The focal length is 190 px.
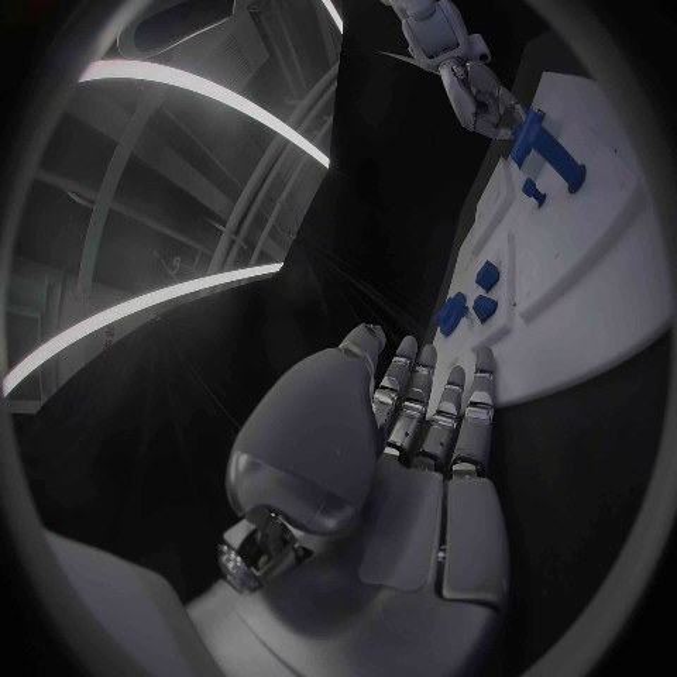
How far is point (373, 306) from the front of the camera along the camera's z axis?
147.8 cm

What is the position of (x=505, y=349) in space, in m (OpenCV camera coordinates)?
(0.100, 0.004, 0.093)

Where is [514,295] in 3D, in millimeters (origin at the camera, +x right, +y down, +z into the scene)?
(117, -24, 99)

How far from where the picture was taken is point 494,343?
0.350 ft

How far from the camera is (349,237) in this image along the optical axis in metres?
1.635

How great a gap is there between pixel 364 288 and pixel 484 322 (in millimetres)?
1445

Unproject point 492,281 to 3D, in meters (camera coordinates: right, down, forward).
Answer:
(0.119, -0.037, 0.122)

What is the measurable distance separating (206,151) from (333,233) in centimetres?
167.2

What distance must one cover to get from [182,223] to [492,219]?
2608 mm

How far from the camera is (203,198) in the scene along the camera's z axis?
1634 millimetres

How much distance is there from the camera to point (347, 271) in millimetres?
1595

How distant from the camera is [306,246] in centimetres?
175.3

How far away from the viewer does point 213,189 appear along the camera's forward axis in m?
1.693

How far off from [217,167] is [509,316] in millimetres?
2688

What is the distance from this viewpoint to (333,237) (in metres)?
1.677

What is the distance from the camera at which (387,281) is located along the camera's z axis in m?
1.503
